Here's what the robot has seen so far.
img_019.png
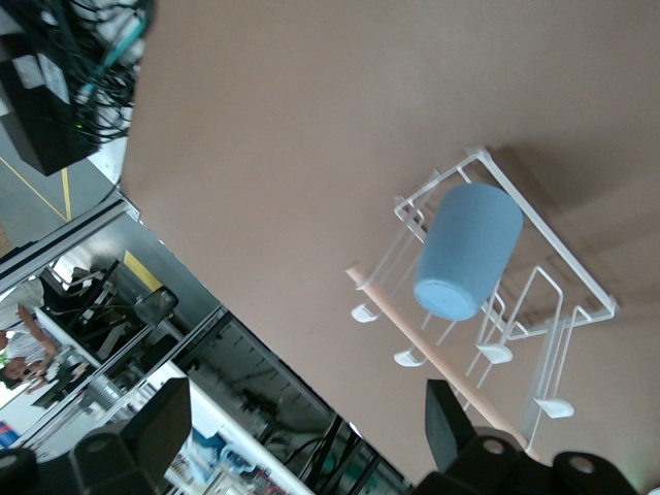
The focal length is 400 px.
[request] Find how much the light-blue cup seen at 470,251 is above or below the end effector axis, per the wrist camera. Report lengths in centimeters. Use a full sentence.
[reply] To line the gripper up with the light-blue cup seen at 470,251 in its own frame, it must move 5.0 centimetres up.
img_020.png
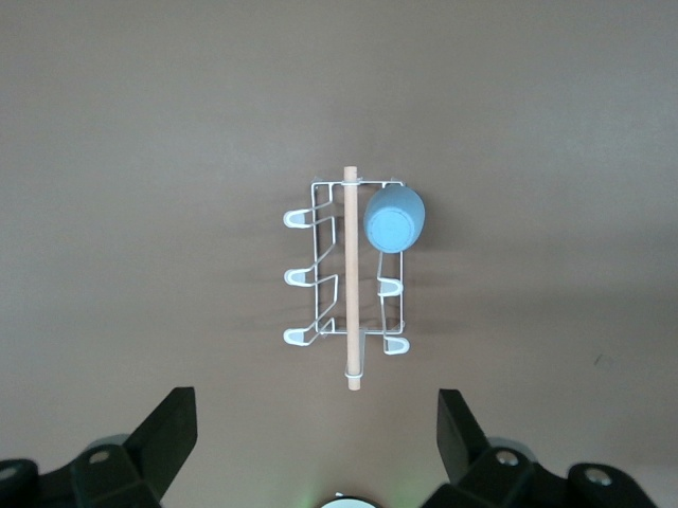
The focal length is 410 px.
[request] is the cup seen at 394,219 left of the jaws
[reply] no
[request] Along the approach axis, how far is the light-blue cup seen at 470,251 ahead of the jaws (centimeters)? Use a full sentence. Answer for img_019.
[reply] Moving straight along its axis, the tool tip reaches the level of the light-blue cup seen at 470,251 after 15.0 centimetres.
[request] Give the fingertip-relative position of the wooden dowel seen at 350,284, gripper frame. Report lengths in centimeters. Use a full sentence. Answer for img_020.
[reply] The move that takes the tool tip to the wooden dowel seen at 350,284, in its own frame, is 1.8 centimetres to the right, 0.9 centimetres up and 28.6 centimetres forward.
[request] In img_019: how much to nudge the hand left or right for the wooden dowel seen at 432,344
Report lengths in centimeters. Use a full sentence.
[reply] The left/right displacement of the wooden dowel seen at 432,344 relative to the tool tip is 9.6 centimetres to the right.
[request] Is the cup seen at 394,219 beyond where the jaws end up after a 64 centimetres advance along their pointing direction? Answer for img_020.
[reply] no
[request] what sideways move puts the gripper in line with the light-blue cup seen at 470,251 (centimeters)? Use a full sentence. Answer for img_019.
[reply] The lateral offset of the light-blue cup seen at 470,251 from the gripper fingertips is 11.7 centimetres to the right.
